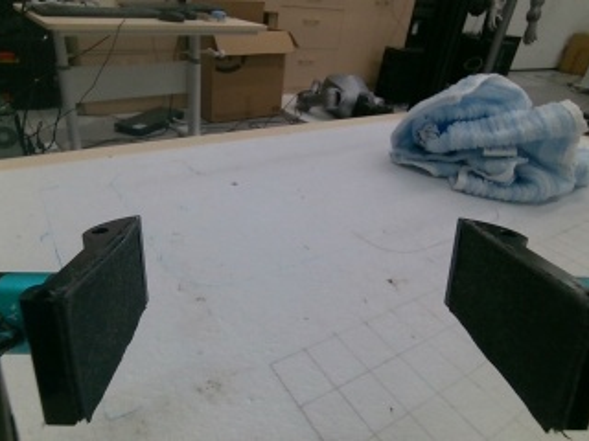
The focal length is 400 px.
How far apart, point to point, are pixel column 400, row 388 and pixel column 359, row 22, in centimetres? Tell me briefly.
About 300.3 centimetres apart.
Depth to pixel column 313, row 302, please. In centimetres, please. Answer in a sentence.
It's 22.2 centimetres away.
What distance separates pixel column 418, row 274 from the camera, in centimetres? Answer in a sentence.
Pixel column 418, row 274 sits about 25.8 centimetres away.
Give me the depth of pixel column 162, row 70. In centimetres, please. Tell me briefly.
Close to 178.9 centimetres.
